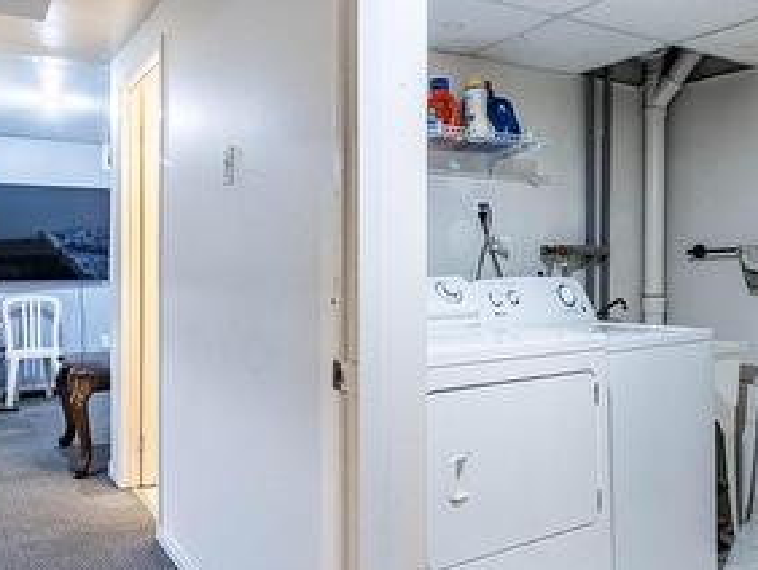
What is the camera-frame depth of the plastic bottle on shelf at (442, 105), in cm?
274.4
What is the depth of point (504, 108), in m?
2.893
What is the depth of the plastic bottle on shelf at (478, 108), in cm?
281.1
